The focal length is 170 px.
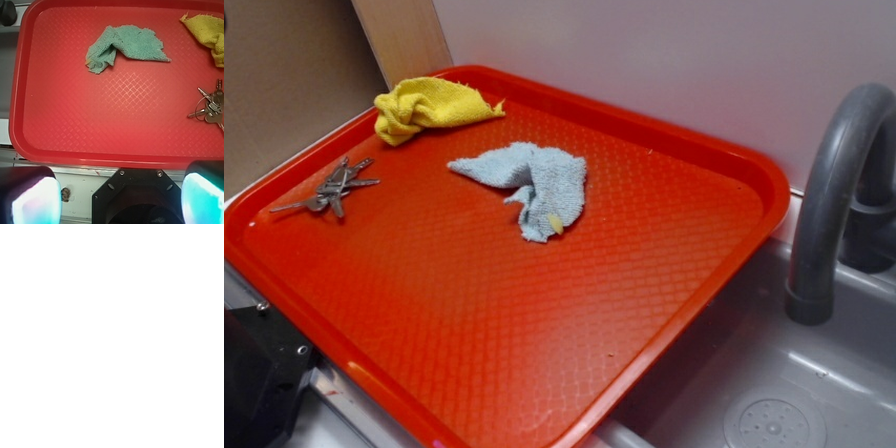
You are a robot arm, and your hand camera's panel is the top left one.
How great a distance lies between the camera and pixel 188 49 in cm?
29.4

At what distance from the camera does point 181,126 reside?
0.919ft

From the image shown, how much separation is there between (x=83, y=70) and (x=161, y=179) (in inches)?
8.74

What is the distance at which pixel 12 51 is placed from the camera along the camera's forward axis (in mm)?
325

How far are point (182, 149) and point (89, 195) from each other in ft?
0.577

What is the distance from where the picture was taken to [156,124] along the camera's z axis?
11.13 inches

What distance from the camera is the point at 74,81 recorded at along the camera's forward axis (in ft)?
0.980

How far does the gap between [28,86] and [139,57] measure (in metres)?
0.205

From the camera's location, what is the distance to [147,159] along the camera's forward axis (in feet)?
0.880

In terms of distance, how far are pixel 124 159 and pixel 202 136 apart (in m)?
0.139

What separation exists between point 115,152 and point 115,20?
238 millimetres

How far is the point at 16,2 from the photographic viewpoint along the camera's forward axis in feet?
1.087

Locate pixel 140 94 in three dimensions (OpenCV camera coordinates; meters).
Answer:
(0.049, -0.031, 0.290)

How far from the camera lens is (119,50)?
300 millimetres

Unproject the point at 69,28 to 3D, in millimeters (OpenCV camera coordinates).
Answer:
(-79, -155, 311)

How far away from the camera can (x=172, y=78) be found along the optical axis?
0.290 m

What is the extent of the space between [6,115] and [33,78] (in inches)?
3.51

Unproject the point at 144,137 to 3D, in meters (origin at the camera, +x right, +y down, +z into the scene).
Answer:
(0.054, 0.043, 0.281)
